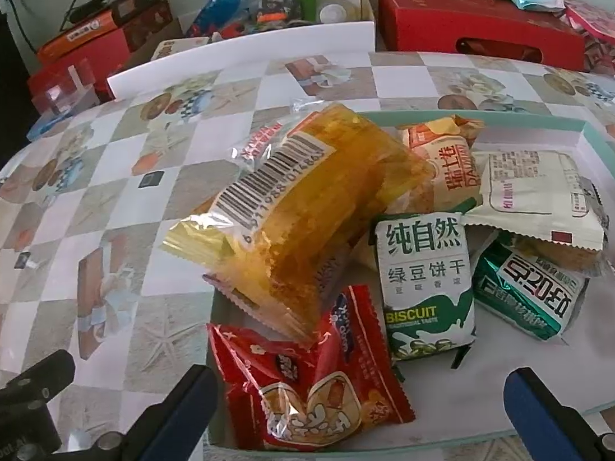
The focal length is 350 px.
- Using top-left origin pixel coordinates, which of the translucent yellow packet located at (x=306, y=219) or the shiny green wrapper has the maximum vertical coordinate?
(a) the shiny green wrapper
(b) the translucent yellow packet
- a
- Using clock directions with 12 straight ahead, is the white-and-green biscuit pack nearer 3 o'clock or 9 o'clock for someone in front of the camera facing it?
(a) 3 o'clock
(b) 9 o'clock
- b
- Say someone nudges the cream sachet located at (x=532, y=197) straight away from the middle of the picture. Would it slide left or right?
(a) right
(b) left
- a
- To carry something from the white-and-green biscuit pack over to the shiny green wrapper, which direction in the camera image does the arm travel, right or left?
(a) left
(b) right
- b
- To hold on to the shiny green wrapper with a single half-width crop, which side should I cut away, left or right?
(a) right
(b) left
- b
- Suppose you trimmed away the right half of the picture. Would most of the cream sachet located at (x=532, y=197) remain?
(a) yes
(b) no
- b
